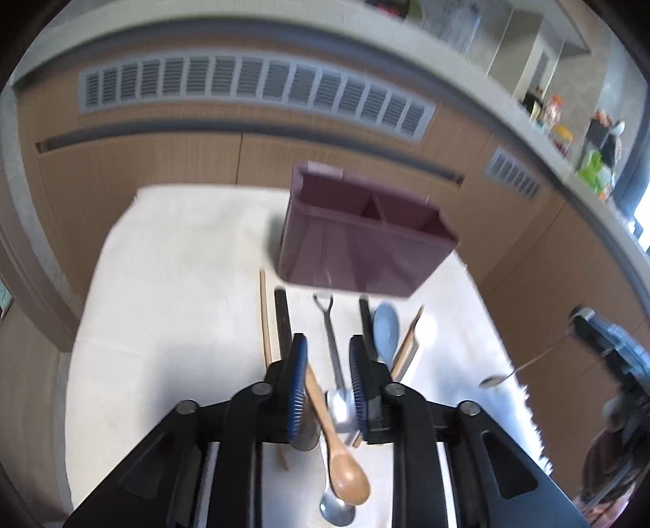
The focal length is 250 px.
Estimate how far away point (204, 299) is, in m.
0.230
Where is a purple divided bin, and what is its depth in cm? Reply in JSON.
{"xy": [353, 233], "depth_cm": 21.7}
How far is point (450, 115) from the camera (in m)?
0.329
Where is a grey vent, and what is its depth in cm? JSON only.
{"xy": [504, 169], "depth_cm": 43.1}
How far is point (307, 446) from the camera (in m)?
0.170
